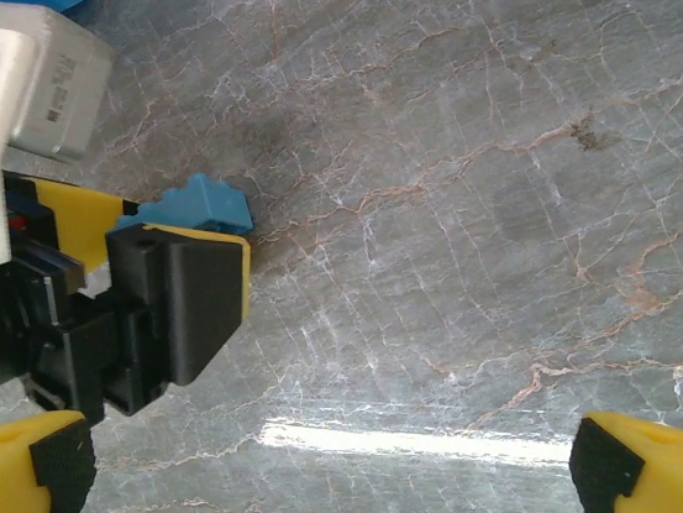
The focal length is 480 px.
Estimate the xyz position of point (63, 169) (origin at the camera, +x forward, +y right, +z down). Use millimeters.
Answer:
(277, -163, -51)

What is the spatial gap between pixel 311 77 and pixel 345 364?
0.132 meters

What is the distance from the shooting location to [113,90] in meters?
0.258

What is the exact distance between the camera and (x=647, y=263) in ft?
0.584

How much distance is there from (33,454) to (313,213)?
16.1 cm

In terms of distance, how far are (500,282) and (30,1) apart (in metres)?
0.246

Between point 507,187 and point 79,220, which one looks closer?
point 507,187

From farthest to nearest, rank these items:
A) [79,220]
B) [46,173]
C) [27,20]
[46,173]
[79,220]
[27,20]

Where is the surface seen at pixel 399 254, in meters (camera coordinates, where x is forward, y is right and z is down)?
(0.211, 0.025, -0.001)

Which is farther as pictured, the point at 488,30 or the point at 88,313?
the point at 488,30

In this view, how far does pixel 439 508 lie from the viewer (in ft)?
0.706

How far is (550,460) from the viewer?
19.7cm

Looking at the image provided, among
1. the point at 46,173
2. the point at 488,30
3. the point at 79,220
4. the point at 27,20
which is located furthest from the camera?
the point at 46,173

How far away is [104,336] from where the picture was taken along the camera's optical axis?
0.496 feet

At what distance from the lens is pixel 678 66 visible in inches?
6.65

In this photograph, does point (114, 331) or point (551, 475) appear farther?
point (551, 475)

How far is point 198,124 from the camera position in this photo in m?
0.241

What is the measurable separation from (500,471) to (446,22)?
187mm

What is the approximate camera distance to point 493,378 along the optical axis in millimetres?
202

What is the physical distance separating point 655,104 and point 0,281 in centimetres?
22.6

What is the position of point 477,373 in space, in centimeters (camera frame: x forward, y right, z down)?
(20.4, 5.7, 4.9)

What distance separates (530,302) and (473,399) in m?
0.048

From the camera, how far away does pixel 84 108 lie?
0.504 feet
